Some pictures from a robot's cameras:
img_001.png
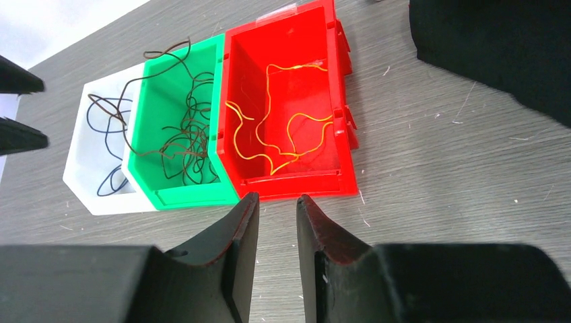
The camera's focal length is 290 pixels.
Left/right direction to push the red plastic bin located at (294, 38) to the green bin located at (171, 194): left.
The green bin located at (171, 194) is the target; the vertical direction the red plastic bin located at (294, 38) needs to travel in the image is down.
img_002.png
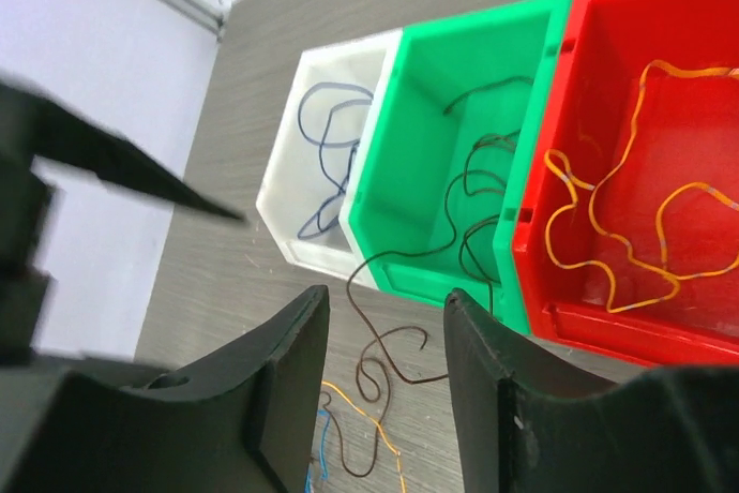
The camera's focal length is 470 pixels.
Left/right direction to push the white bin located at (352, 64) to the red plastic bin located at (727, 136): right.
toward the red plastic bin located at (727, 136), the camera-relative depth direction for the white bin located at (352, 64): closer
